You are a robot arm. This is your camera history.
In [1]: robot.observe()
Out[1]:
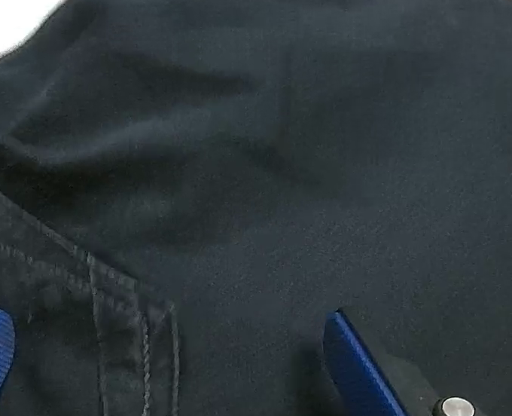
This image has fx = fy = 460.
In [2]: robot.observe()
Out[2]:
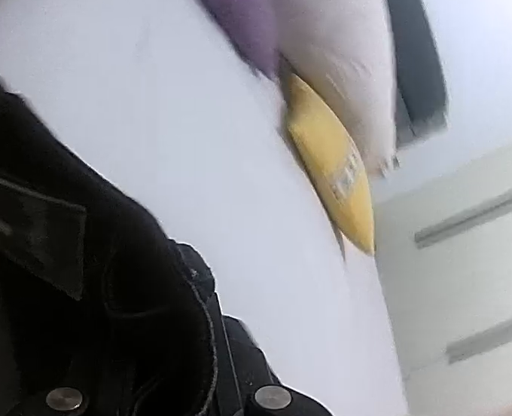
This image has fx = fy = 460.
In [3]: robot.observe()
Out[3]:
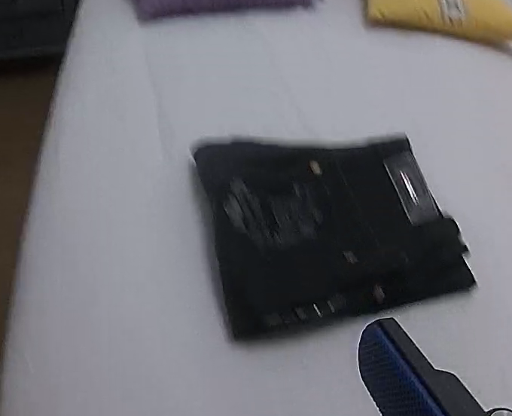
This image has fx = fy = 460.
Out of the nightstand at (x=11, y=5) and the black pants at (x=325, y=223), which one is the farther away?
nightstand

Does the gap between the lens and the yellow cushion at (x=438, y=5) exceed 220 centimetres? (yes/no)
no

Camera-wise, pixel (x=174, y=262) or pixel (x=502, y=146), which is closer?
pixel (x=174, y=262)

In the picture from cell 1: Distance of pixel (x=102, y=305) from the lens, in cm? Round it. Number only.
13

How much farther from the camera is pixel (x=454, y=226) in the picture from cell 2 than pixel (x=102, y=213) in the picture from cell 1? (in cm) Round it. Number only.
302

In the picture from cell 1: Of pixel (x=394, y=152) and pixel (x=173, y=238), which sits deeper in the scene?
pixel (x=394, y=152)

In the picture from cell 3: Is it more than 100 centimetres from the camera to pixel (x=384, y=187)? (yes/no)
no

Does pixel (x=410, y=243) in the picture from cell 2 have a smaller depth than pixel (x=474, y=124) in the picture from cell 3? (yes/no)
no

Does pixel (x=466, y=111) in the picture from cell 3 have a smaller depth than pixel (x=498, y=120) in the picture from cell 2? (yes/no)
yes

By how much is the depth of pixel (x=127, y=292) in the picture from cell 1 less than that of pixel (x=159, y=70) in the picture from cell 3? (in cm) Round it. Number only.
71

